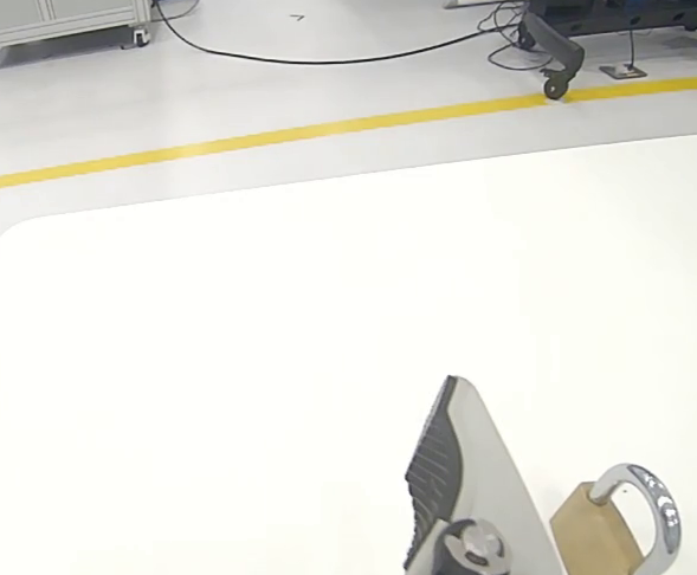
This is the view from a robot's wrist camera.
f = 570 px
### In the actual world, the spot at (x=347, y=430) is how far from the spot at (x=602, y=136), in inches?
77.6

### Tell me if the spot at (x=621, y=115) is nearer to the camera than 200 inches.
Yes

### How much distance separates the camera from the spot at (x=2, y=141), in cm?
206.7

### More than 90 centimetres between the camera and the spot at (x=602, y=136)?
Yes

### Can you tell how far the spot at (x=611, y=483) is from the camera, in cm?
22.8

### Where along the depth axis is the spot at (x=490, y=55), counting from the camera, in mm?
2587

